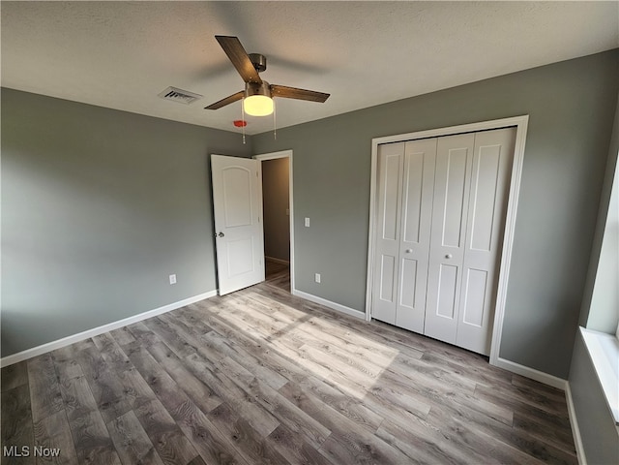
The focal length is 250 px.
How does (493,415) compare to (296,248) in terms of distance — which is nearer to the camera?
(493,415)

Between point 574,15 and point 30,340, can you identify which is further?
point 30,340

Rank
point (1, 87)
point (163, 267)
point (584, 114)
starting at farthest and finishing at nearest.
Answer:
point (163, 267) > point (1, 87) > point (584, 114)

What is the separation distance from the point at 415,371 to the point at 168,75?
3.01 meters

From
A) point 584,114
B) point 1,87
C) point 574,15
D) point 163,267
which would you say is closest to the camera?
point 574,15

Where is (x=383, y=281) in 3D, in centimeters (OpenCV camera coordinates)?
(81, 53, 270)

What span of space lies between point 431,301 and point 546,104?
176cm

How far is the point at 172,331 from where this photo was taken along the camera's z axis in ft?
8.64

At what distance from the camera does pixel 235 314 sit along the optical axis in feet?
9.86

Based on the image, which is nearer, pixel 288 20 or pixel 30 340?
pixel 288 20

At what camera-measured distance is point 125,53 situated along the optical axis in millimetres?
1551

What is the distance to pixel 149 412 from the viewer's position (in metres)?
1.67

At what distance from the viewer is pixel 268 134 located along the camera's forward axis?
354cm

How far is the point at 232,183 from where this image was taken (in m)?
3.48

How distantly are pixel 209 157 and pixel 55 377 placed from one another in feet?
8.57

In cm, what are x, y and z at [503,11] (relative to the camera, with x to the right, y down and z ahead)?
(95, -108, 121)

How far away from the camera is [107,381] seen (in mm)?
1948

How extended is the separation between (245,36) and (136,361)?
8.62 feet

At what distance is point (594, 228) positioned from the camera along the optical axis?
163cm

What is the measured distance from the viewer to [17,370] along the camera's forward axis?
6.75ft

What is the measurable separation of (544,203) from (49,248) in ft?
13.4

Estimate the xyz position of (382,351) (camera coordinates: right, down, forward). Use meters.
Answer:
(0.68, 1.10, 2.31)

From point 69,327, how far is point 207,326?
49.5 inches
